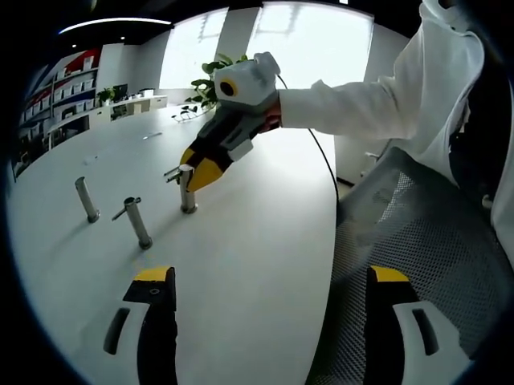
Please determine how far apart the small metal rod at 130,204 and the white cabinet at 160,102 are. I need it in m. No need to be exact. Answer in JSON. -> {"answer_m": 3.42}
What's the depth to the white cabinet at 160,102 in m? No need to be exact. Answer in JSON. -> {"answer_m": 2.36}
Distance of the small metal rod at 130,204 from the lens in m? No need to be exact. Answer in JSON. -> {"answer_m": 0.12}
